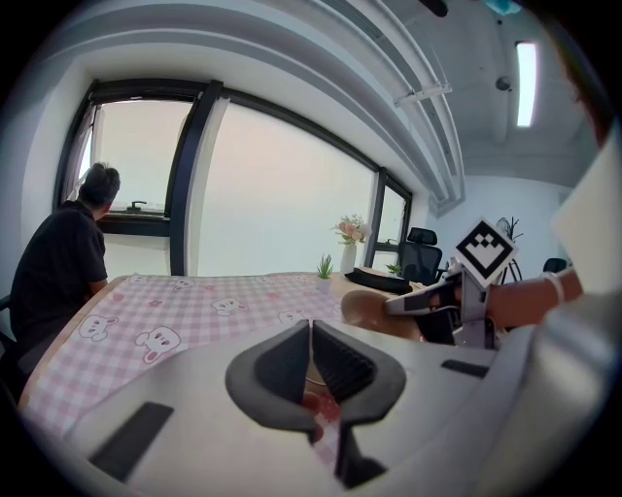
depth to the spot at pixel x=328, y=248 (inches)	52.0
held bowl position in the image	x=369, y=310
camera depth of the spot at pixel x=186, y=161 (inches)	21.6
